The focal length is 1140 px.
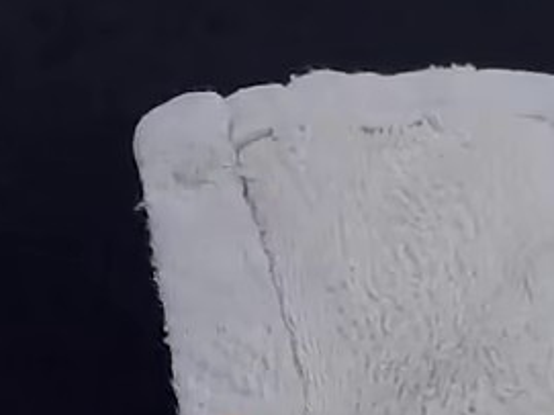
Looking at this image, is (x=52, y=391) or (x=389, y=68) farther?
(x=389, y=68)

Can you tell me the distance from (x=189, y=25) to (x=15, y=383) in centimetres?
7.8

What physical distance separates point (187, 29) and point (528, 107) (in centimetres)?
7.2

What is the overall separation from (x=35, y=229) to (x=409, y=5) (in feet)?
0.30

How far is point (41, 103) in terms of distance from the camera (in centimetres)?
20.7

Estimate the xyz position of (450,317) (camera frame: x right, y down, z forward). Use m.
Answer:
(0.024, 0.015, 0.155)

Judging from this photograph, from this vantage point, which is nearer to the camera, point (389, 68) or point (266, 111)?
point (266, 111)

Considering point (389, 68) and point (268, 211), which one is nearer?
point (268, 211)

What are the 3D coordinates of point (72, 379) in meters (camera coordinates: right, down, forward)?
(-0.035, 0.029, 0.189)

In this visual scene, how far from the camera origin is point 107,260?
198 millimetres

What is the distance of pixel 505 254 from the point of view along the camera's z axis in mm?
161

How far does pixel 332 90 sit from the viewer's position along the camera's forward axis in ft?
0.63

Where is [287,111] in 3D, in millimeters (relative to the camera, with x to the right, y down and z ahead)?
(2, -16, 183)

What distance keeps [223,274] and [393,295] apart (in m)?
0.02

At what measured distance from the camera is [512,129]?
0.569 ft

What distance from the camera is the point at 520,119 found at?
17.7cm

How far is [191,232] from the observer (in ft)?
0.56

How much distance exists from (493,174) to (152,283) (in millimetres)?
59

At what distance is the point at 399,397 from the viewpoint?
0.489 feet

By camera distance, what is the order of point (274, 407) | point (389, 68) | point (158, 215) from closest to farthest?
point (274, 407) → point (158, 215) → point (389, 68)

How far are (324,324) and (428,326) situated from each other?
14mm

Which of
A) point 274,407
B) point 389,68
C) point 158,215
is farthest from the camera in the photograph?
point 389,68

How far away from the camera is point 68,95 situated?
0.21m
